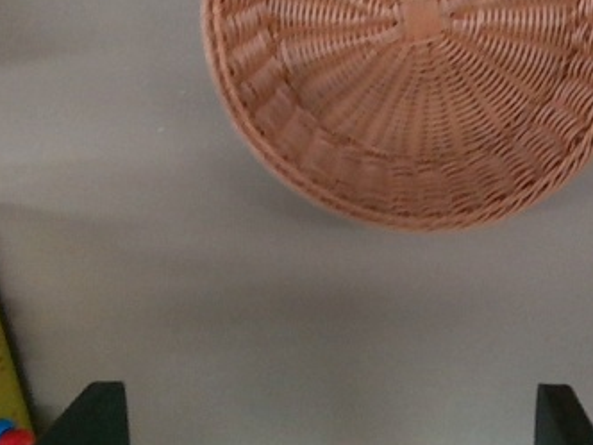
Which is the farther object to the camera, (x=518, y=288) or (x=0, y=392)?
(x=0, y=392)

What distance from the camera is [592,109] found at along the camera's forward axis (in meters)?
0.44

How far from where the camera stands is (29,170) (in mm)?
588

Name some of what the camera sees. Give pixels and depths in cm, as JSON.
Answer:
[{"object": "basket", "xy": [429, 4], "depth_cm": 47.0}]

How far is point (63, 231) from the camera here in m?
0.61

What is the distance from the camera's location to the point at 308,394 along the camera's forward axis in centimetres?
63.6

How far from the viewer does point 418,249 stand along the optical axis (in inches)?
22.07

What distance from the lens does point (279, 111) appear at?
1.660 feet

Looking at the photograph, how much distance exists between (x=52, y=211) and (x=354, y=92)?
27.3cm

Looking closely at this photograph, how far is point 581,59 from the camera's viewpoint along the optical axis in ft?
1.48

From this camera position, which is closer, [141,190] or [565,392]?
[565,392]

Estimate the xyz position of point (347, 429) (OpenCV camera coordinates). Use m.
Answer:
(0.048, 0.188, 0.645)

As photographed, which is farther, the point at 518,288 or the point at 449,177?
the point at 518,288

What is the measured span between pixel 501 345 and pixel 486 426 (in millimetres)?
86

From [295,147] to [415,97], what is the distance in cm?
9.5

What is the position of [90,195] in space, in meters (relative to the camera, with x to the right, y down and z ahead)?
(-0.165, -0.023, 0.589)

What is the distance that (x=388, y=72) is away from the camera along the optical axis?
495mm

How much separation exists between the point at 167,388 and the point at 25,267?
0.16m
